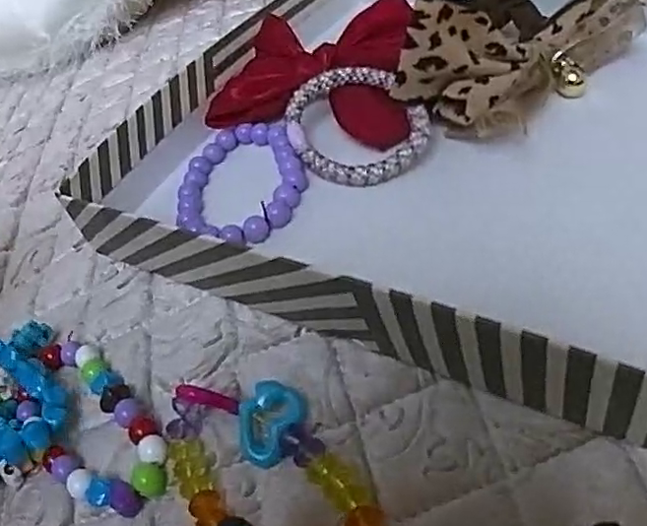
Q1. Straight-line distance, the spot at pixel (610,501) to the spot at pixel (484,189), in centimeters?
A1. About 11.9cm.

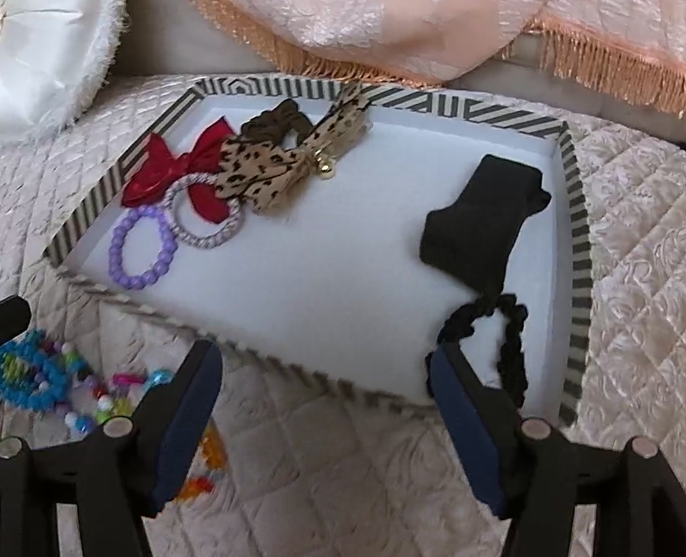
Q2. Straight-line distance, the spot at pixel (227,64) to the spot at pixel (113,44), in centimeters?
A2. About 15.9cm.

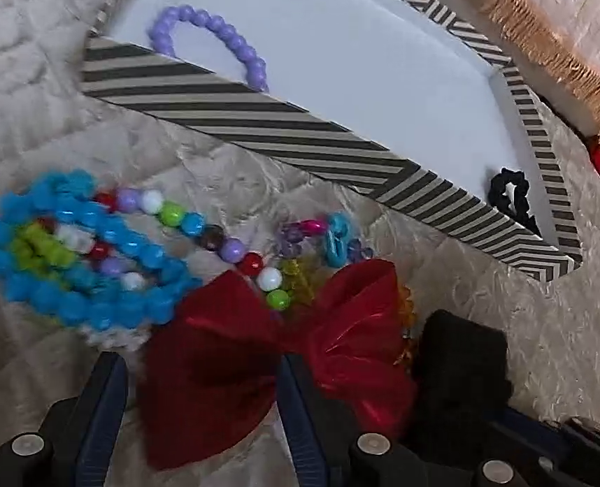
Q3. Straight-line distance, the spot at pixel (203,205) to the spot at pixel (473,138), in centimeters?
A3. About 23.7cm.

